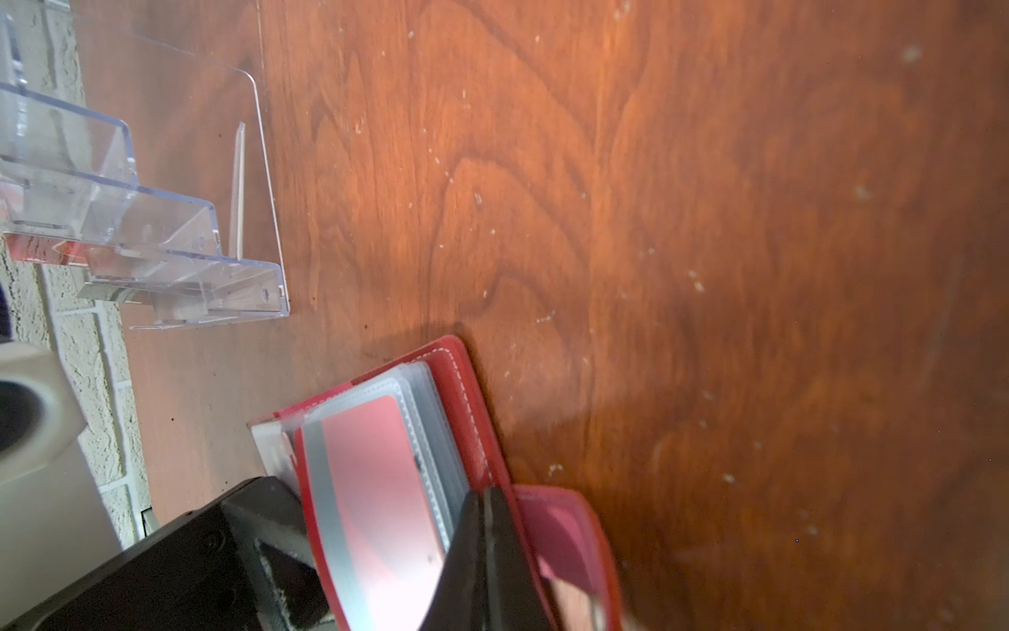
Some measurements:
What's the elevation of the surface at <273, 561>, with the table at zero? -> Roughly 3.0 centimeters.
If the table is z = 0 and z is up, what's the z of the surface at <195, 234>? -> Roughly 2.9 centimeters.
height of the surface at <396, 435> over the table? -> Roughly 1.8 centimeters.
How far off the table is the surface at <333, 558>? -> Roughly 2.6 centimeters.
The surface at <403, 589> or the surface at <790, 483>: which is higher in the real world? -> The surface at <403, 589>.
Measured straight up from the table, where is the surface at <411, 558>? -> Roughly 2.0 centimeters.
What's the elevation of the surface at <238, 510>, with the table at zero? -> Roughly 3.7 centimeters.
